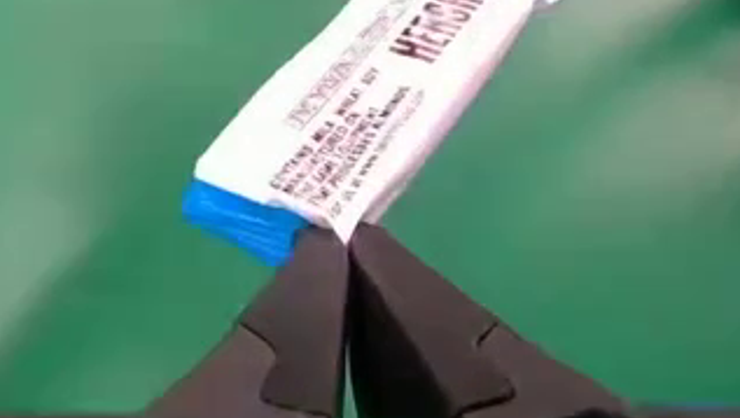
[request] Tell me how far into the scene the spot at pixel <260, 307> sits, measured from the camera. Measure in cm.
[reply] 7.9 cm
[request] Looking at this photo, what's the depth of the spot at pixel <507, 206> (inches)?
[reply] 12.5 in
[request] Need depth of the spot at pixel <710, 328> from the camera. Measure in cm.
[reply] 37.0 cm
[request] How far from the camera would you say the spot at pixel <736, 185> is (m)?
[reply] 0.441 m
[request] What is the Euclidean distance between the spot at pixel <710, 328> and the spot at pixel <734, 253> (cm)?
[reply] 5.9 cm
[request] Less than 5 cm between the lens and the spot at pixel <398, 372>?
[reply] no
